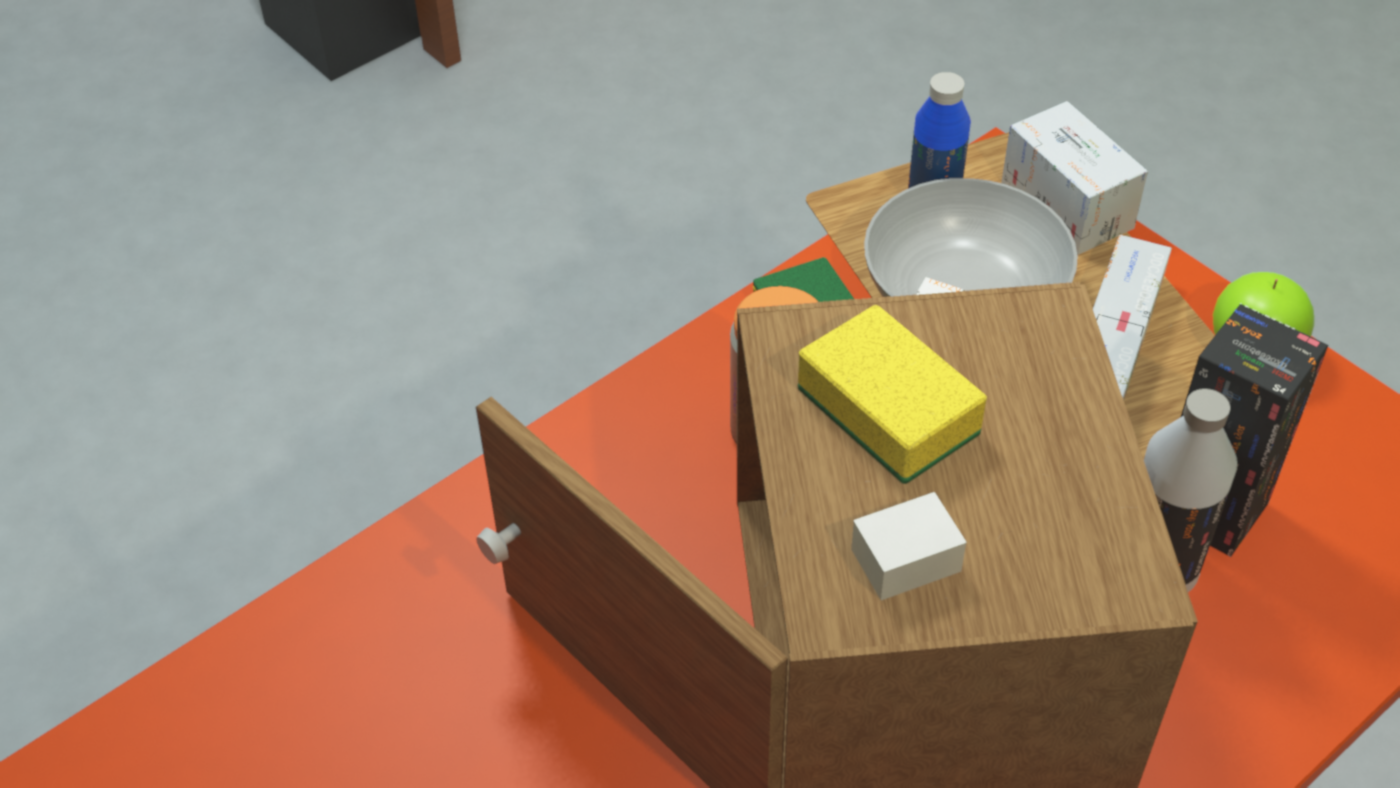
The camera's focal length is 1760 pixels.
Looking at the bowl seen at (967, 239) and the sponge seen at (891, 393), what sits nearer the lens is the sponge.
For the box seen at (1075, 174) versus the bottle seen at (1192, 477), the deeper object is the box.
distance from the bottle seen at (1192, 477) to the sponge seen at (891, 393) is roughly 0.26 m
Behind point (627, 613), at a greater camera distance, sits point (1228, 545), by 0.19 m.
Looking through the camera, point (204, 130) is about 3.20 m away.
